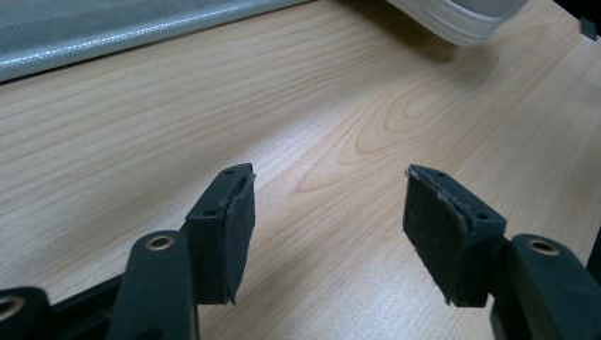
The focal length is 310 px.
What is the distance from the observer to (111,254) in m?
0.113

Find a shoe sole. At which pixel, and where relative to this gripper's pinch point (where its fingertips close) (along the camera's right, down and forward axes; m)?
(455,16), offset (0.094, -0.110, 0.090)

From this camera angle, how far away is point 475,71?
0.845ft

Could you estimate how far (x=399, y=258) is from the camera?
149 millimetres

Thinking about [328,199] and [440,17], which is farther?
[440,17]

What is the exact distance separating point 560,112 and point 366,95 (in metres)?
0.197

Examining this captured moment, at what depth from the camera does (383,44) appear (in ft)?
0.770

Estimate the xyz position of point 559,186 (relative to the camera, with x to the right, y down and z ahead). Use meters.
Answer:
(0.182, 0.011, 0.215)

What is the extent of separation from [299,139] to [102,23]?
0.380 ft

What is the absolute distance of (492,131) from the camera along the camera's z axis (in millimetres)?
223

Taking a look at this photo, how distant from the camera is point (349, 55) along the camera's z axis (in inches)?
8.46

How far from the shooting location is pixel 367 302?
13.4cm

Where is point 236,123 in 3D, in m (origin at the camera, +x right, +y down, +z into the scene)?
(-0.033, -0.024, 0.158)

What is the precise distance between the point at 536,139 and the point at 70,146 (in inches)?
11.70

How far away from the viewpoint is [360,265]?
0.141m

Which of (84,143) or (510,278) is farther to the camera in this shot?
(84,143)

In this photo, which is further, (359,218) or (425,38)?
(425,38)

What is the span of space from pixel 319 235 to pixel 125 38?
5.38 inches
